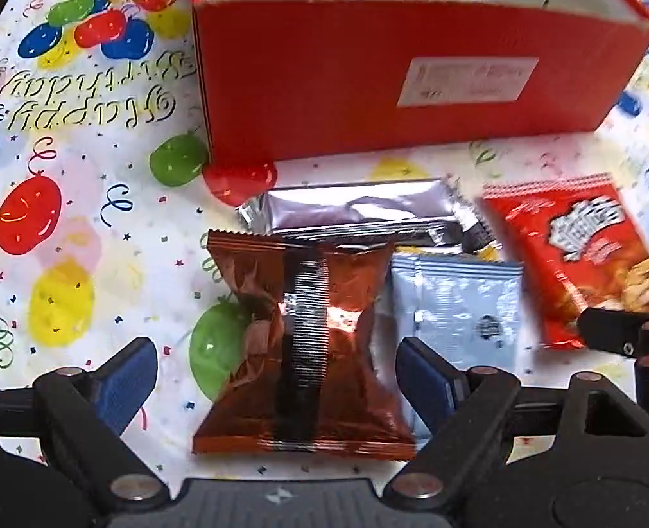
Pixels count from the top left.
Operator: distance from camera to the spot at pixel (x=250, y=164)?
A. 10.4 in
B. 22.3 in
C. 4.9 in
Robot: A. 10.4 in
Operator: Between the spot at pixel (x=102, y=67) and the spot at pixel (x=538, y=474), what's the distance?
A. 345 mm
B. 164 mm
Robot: A. 345 mm
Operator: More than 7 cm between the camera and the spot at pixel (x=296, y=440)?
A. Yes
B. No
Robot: A. Yes
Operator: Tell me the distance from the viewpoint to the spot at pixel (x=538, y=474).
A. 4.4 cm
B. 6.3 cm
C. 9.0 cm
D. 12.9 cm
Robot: B. 6.3 cm
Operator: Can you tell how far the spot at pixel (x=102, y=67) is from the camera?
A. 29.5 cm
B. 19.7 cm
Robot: A. 29.5 cm
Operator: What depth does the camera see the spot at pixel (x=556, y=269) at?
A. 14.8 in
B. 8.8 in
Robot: B. 8.8 in
